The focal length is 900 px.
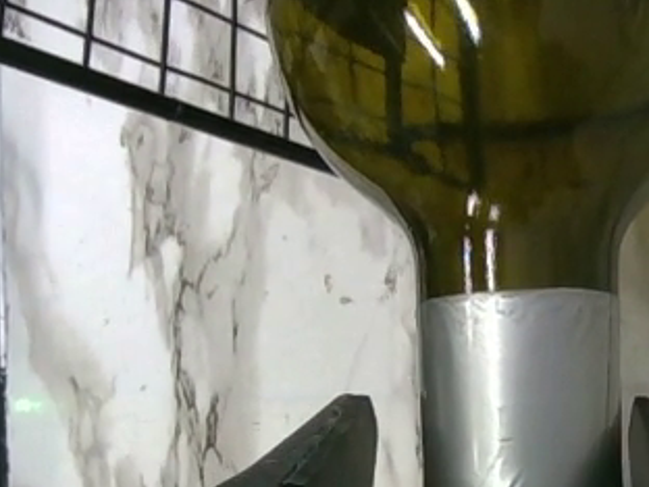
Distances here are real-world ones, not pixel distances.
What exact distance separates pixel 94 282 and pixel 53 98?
76 mm

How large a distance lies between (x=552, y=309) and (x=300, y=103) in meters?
0.05

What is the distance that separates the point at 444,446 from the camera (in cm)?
11.8

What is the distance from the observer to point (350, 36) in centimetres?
12.4

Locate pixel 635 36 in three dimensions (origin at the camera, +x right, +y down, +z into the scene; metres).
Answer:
(0.040, -0.027, 0.113)

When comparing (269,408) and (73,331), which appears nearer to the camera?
(269,408)

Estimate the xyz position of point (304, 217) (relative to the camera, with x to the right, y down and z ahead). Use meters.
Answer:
(-0.004, -0.006, 0.239)

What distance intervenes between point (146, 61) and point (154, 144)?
1.01 inches

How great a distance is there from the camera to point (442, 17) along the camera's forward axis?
0.380 ft

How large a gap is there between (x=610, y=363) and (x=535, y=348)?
0.039 ft

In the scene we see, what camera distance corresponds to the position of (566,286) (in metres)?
0.12

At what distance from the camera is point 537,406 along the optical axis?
11.3cm

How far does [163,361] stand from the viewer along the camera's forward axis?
270mm

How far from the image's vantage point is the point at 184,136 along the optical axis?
283 millimetres

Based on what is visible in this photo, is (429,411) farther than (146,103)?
No

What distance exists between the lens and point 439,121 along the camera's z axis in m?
0.12

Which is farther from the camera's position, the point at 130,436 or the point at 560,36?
the point at 130,436

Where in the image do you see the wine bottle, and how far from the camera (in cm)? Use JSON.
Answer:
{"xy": [504, 44], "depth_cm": 11.3}
